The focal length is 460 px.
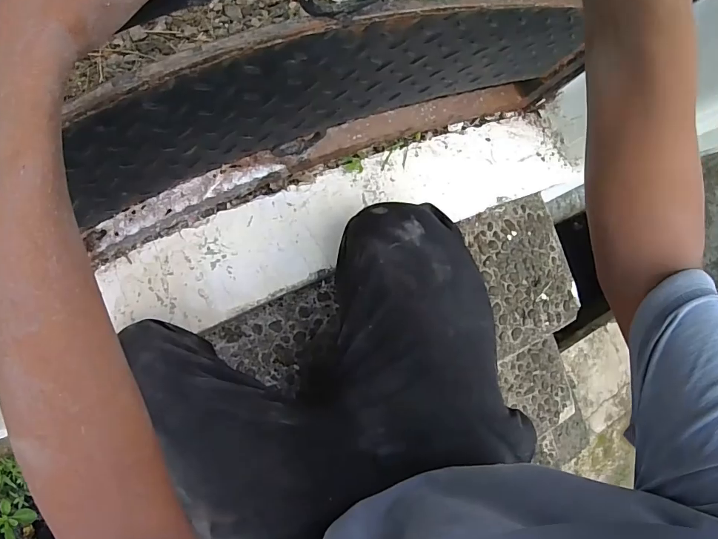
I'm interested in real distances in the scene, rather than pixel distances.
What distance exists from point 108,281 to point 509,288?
651 millimetres

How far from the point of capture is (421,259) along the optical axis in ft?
1.613

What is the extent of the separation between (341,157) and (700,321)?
51.9cm

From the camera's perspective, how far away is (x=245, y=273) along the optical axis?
57.9cm

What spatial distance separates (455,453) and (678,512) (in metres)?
0.306

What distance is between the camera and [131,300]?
1.765ft

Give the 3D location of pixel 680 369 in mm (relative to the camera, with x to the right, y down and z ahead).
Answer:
(188, 54, 213)

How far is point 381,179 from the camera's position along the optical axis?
2.129 ft

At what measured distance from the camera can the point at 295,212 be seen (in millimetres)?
610

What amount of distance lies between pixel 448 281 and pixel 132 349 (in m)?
0.346

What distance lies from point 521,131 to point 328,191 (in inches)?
14.27

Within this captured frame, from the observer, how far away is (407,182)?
2.169ft

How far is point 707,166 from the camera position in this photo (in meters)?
1.460

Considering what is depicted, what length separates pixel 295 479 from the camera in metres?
0.427

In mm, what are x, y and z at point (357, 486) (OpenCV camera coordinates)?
(-5, 225, 436)

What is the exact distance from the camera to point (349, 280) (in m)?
0.515

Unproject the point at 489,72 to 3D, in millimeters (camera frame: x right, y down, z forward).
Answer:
(159, -256, 525)
